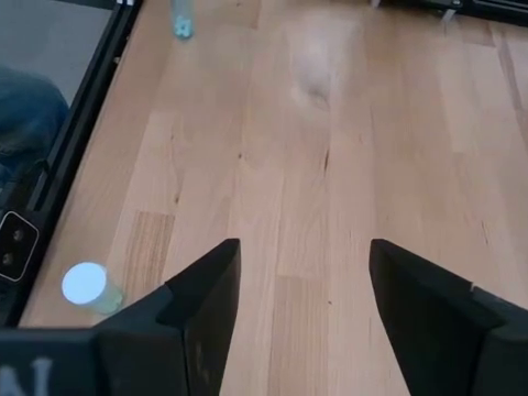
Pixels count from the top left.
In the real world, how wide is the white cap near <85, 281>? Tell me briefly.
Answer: 2.7 cm
